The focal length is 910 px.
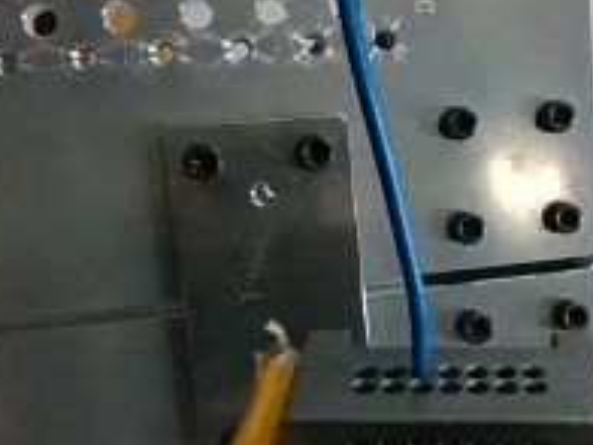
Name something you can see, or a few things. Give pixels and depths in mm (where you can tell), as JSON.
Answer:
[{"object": "grey connector", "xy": [452, 401], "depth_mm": 113}, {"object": "blue cable", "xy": [382, 155]}]

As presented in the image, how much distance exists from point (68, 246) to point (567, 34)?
6.01 inches

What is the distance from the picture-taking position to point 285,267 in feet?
0.842

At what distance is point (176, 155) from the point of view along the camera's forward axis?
0.834ft

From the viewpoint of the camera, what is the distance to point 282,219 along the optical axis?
0.256 meters

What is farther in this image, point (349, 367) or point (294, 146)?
point (294, 146)

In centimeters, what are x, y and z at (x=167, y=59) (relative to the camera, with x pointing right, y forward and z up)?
(-3.4, 25.7, 4.4)

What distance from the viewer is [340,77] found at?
0.848 ft

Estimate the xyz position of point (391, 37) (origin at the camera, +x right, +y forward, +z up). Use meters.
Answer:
(0.027, 0.258, 0.052)

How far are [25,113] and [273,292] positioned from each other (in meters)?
0.080

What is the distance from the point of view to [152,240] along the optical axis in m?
0.259

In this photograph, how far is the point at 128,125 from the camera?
0.257m

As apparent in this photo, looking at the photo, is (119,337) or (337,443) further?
(119,337)

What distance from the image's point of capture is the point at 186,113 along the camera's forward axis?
0.257 m

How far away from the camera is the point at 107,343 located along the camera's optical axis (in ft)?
0.855

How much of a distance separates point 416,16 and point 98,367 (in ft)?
0.433
